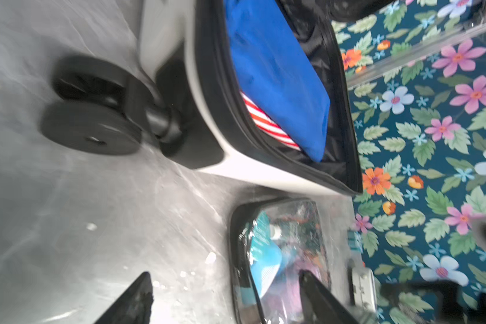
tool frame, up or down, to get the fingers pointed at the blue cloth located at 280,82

The gripper should go up.

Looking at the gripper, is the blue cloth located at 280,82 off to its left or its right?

Right, that's it.

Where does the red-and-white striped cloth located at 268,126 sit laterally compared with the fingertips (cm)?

Just about 5.2 centimeters right.

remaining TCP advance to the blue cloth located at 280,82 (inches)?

7.2 inches along the approach axis.

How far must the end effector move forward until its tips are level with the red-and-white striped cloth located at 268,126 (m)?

Close to 0.185 meters.

